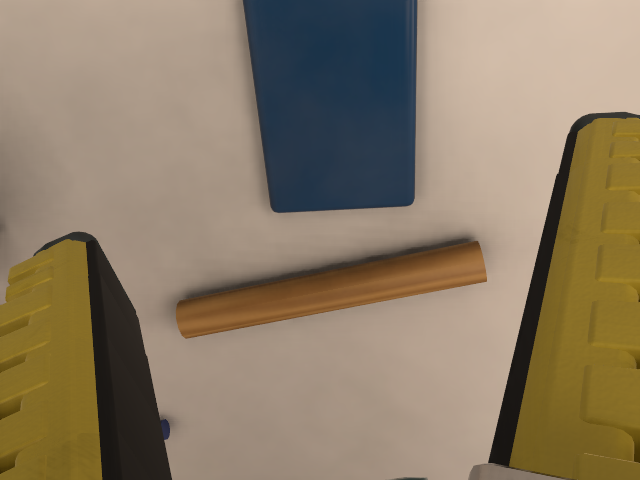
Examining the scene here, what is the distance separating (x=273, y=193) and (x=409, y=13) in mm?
94

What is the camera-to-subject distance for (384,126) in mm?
247

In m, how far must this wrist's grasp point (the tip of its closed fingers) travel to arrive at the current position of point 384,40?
0.12

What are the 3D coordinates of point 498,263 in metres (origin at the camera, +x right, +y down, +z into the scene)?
(0.088, 0.012, 0.292)

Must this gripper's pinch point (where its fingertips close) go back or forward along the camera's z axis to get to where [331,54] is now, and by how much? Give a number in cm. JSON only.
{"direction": "forward", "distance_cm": 9.1}

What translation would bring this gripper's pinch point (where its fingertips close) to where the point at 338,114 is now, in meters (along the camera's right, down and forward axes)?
(0.005, -0.049, 0.104)

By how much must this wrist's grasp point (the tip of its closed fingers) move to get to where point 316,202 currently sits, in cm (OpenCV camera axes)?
(-0.4, -1.4, 12.6)

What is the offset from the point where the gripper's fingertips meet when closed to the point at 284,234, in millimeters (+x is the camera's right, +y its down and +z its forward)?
(-19, 0, 145)

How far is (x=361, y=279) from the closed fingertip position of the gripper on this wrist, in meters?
0.14

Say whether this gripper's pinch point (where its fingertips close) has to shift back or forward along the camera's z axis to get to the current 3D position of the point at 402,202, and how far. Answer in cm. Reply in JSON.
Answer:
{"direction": "forward", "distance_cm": 12.5}

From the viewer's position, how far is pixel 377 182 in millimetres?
261

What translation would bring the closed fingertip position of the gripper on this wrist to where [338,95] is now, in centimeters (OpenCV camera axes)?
(0.5, -5.6, 10.0)

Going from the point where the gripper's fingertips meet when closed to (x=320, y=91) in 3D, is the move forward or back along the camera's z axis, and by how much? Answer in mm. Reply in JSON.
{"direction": "forward", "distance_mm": 99}

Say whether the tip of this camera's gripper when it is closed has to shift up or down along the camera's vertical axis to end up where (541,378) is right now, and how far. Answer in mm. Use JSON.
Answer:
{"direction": "down", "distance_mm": 19}

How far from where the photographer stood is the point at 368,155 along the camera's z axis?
0.25 metres

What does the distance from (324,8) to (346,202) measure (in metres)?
0.08

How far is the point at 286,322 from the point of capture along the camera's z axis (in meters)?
0.32

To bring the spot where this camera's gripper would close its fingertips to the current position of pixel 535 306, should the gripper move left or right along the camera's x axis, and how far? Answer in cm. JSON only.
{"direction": "right", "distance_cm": 2.8}

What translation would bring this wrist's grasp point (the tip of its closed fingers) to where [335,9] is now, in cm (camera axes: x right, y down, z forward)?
(0.3, -8.4, 8.2)

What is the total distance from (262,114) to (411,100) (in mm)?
61
